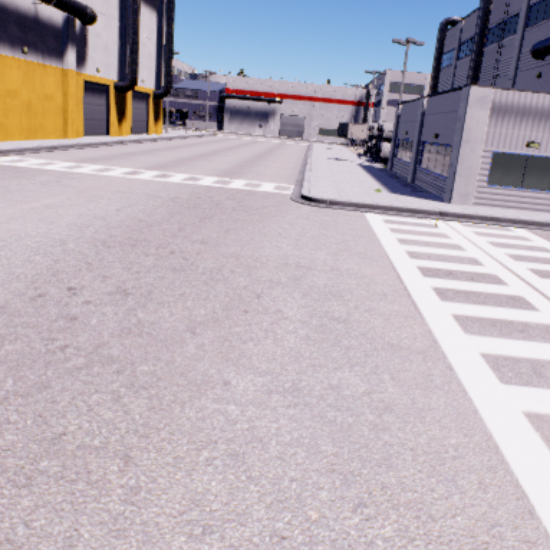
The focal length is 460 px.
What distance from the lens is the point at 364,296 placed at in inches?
333

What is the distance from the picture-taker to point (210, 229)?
486 inches

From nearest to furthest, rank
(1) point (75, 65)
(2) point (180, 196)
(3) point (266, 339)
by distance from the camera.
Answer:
(3) point (266, 339), (2) point (180, 196), (1) point (75, 65)

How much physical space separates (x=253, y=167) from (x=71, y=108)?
1512 cm

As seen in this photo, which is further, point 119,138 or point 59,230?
point 119,138

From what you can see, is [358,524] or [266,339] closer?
[358,524]

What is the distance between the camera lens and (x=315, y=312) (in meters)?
7.59

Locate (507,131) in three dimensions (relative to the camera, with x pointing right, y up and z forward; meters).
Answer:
(9.72, 6.02, 18.18)

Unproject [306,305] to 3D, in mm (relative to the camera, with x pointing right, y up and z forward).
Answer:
(548, -470, 7851)

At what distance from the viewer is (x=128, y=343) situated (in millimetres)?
6138

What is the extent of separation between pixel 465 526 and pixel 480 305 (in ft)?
17.9

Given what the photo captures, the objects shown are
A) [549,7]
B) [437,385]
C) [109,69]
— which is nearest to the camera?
[437,385]

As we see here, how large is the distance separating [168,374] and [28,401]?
1407 mm

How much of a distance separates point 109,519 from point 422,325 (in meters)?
5.31

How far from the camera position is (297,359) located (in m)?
6.08

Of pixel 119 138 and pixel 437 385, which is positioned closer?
pixel 437 385

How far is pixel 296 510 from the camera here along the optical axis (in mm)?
3844

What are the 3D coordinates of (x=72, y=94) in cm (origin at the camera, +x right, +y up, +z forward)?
(-1481, 1338, 3310)

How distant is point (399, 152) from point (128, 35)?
1027 inches

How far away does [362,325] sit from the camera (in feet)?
23.8

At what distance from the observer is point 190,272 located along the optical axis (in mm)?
8945

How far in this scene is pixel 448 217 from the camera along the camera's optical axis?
17.0m

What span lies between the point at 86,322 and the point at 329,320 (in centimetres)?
353
